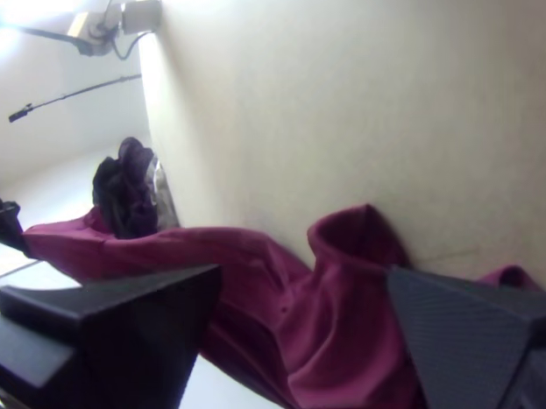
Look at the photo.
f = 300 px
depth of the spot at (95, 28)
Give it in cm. 42.9
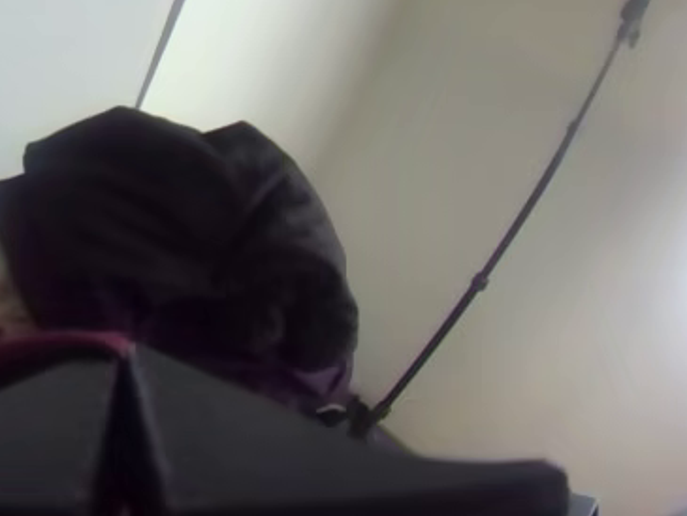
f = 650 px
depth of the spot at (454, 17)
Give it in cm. 160.0
